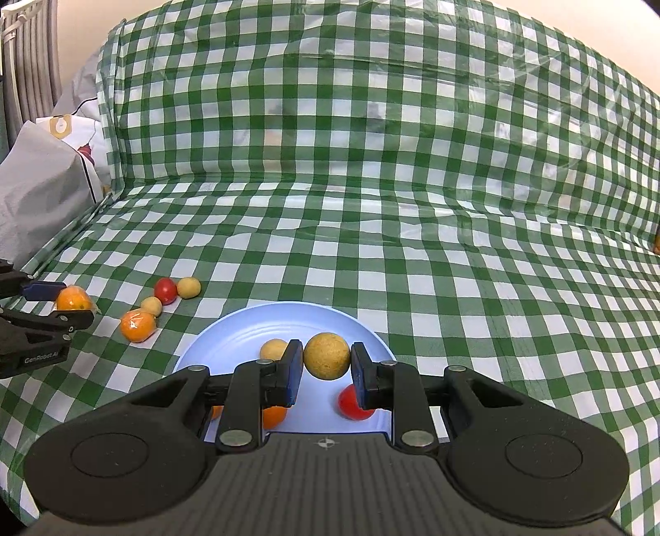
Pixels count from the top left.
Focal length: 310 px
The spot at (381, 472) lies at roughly 4.7 cm from the camera.
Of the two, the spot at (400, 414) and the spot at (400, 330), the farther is the spot at (400, 330).
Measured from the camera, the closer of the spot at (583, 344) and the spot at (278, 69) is the spot at (583, 344).
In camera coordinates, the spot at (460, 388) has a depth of 7.8 cm.
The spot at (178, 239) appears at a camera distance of 43.2 cm.
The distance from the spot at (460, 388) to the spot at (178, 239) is 45.3 cm.
